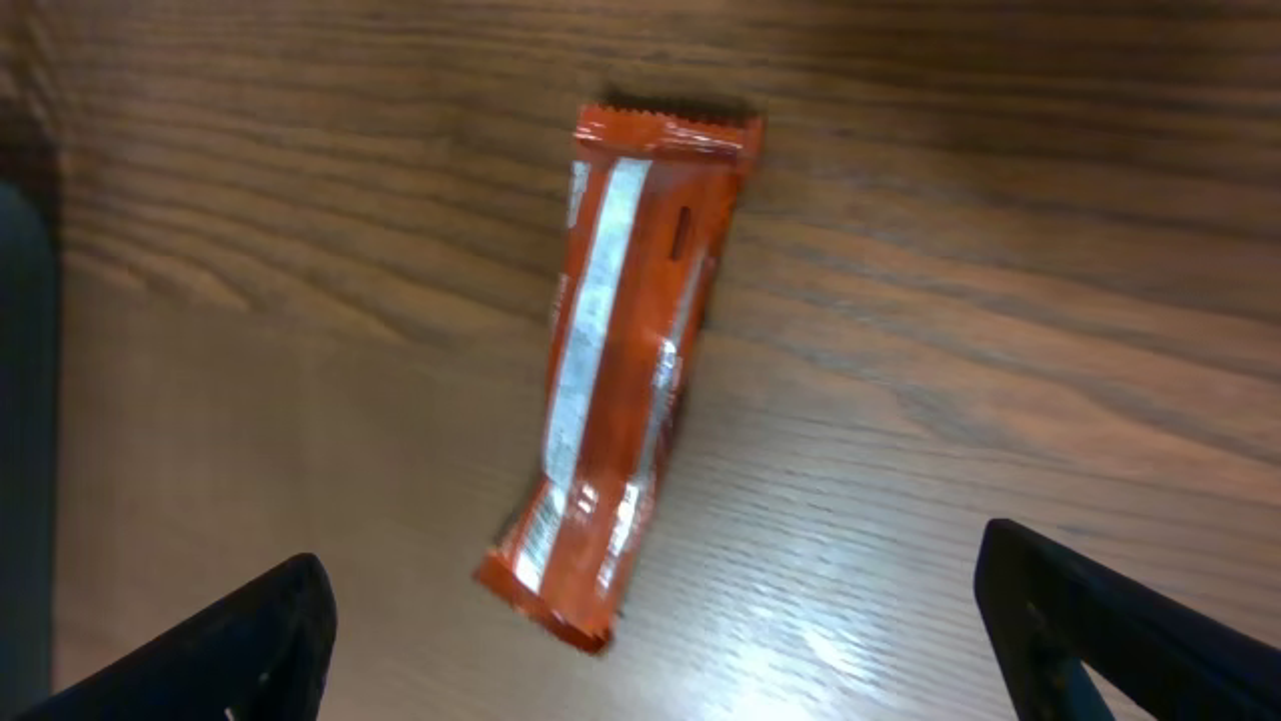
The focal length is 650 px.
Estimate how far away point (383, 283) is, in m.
0.23
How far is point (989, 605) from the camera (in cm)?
9.3
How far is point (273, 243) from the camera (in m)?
0.25
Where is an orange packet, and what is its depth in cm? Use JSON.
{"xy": [665, 163], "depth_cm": 17.6}
